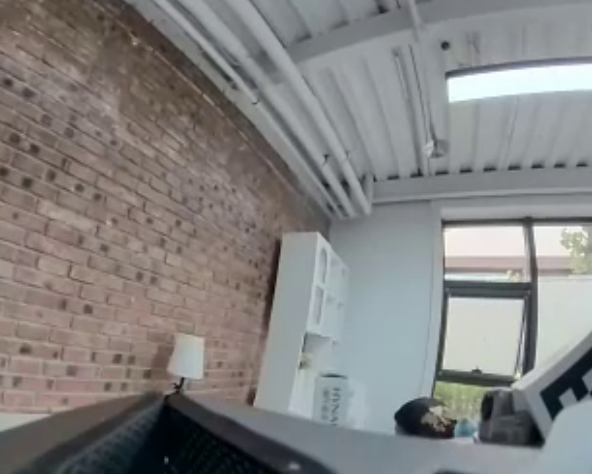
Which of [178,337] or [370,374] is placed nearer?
[178,337]

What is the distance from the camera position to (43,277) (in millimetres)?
676

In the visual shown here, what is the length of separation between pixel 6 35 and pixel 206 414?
48.20 inches

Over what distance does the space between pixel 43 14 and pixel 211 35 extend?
80.7 centimetres

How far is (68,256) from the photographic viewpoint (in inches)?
30.24

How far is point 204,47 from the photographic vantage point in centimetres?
130.8

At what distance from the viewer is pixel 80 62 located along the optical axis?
811 millimetres

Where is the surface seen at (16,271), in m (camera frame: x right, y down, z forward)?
(-0.812, 0.098, 0.591)

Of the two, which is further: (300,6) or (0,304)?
(300,6)

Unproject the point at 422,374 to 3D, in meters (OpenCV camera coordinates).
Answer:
(1.298, 1.269, 2.822)

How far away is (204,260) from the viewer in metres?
1.47

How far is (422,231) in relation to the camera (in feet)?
10.79

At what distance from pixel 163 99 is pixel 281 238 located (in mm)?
1388

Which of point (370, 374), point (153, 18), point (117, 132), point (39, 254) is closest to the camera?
point (39, 254)

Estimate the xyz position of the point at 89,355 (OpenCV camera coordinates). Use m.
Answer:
(-0.715, 0.443, 0.821)

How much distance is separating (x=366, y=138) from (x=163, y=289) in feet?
7.52

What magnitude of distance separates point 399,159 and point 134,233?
108.76 inches

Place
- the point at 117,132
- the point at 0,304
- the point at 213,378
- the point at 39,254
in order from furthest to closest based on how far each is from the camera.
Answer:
the point at 213,378
the point at 117,132
the point at 39,254
the point at 0,304

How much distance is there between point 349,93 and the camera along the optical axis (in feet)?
7.36

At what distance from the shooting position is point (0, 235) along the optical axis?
551mm

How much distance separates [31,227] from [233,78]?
4.360ft

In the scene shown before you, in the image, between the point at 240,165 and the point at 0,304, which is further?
the point at 240,165

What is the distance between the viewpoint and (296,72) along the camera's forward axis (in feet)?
5.11
